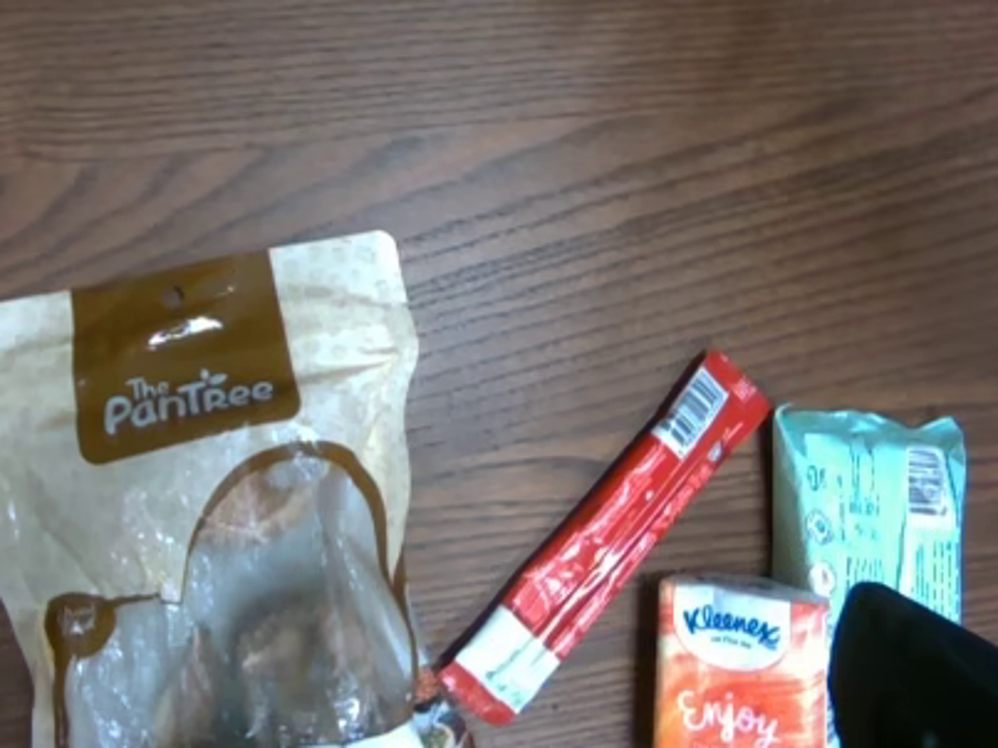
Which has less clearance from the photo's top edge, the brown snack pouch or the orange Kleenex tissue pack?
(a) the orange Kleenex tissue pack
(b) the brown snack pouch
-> (b)
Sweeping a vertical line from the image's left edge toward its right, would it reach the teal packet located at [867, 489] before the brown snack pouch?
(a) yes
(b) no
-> (b)
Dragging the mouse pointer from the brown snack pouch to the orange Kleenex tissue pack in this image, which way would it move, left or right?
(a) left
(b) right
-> (b)
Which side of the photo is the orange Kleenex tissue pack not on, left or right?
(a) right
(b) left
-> (b)
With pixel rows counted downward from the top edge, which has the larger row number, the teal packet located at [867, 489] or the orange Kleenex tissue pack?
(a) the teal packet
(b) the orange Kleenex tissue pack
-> (b)
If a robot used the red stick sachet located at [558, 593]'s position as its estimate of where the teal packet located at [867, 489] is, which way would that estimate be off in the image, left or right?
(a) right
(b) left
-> (b)
